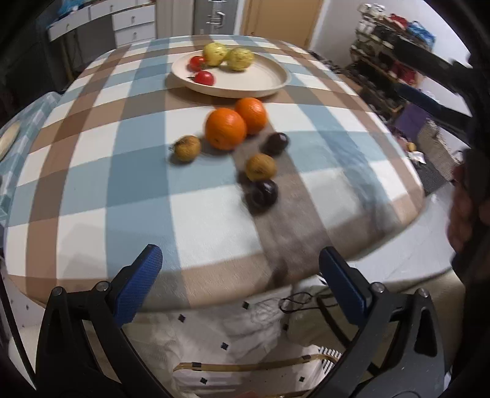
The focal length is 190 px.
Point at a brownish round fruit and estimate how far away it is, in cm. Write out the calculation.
Location: (261, 166)
Endpoints: (245, 168), (275, 164)
Apparent size = sqrt((275 - 245)^2 + (168 - 164)^2) = 30 px
Actual size: about 3.1 cm
Depth = focal length * actual size / apparent size = 190 * 3.1 / 30 = 19.6 cm
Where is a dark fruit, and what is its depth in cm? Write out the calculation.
Location: (278, 141)
Endpoints: (267, 138), (285, 147)
Apparent size = sqrt((285 - 267)^2 + (147 - 138)^2) = 20 px
Actual size: about 2.5 cm
Depth = focal length * actual size / apparent size = 190 * 2.5 / 20 = 23.8 cm
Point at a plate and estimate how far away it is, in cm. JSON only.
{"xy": [264, 76], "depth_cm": 34.6}
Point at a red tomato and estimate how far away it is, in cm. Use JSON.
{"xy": [203, 78], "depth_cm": 26.5}
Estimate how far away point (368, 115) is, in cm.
36.9
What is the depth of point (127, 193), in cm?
18.0
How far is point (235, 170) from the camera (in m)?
0.214
